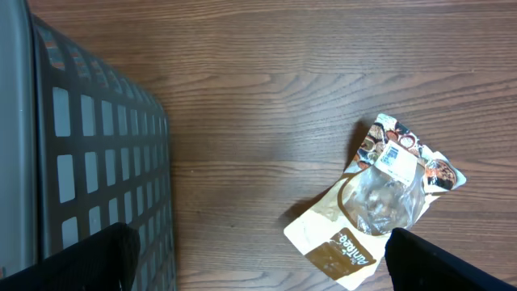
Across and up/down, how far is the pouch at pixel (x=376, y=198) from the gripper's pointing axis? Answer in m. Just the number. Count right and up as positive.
[0.15, -0.14]
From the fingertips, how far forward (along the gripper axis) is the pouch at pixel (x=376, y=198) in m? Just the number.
0.21
